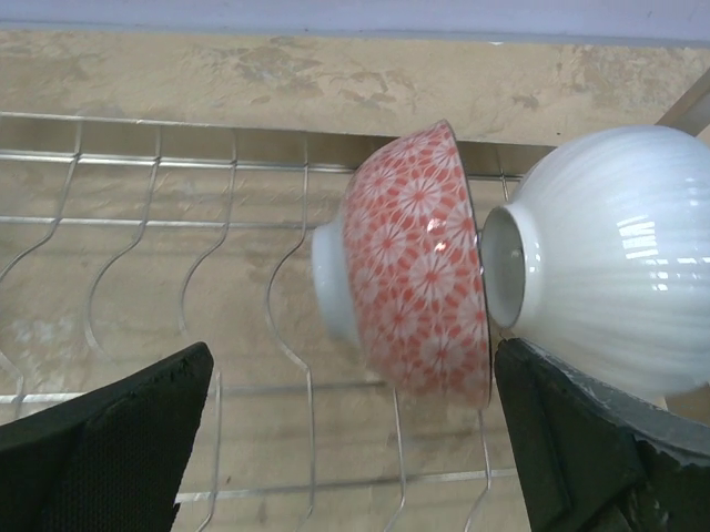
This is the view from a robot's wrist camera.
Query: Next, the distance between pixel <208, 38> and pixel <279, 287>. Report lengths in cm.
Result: Just about 21.2 centimeters.
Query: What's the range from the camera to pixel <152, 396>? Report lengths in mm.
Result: 115 millimeters or so.
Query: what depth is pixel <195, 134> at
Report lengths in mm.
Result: Approximately 239 millimeters.
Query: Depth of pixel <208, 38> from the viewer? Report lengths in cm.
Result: It's 36.5 centimeters away.
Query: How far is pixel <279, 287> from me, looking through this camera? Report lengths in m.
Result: 0.281 meters, roughly.
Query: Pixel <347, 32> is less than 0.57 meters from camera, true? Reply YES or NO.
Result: YES
